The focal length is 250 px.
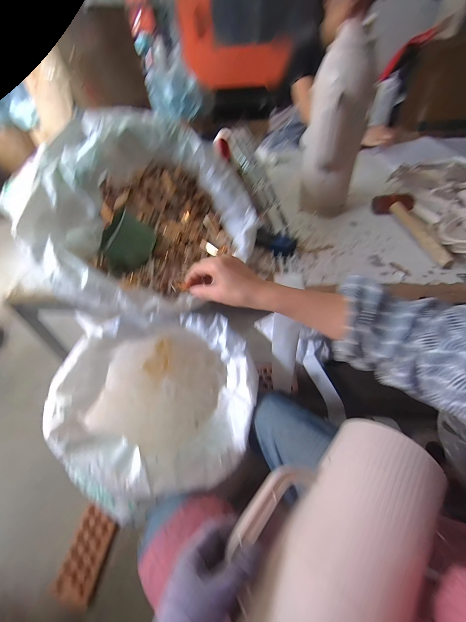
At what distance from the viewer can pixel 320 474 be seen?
317mm

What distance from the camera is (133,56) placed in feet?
4.94

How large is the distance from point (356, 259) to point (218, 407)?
0.45 metres

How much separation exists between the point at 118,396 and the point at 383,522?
1.683ft

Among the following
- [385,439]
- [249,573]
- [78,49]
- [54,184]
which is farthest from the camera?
[78,49]

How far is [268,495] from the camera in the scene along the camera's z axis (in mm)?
294

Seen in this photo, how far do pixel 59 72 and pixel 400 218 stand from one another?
181.4 centimetres

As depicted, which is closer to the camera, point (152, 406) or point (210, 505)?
point (210, 505)

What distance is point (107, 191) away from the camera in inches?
21.17

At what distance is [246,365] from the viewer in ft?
1.69

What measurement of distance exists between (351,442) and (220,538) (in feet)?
0.65

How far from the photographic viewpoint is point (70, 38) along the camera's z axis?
1.16 m

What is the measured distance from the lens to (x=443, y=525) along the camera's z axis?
0.33 m

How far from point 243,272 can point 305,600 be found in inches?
13.28

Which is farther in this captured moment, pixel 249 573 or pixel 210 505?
pixel 210 505

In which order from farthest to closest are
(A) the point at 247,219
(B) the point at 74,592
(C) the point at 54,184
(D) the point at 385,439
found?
(B) the point at 74,592 > (A) the point at 247,219 > (C) the point at 54,184 > (D) the point at 385,439

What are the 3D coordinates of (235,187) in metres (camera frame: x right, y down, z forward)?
(0.006, -0.243, 0.485)

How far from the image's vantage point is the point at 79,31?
3.797 ft

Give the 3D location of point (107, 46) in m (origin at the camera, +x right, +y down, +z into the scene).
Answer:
(-0.732, -1.544, 1.438)

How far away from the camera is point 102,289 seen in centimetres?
37.8

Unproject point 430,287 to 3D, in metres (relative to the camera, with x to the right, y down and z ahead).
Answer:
(0.388, -0.047, 0.485)

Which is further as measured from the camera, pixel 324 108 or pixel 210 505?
pixel 324 108

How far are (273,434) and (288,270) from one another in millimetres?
330
